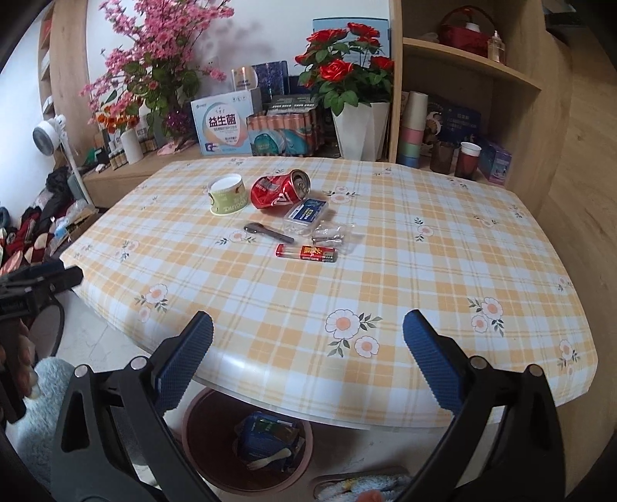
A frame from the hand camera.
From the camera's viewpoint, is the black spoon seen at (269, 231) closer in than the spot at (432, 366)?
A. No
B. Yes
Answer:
A
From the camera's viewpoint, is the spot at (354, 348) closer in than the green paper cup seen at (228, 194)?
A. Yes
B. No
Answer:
A
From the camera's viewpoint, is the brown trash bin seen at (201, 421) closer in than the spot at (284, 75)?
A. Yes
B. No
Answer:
A
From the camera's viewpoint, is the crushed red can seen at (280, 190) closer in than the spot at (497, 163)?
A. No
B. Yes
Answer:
B
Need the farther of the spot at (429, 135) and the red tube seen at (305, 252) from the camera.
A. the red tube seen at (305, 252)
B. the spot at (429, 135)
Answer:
B
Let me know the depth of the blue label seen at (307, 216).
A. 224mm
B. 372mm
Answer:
B
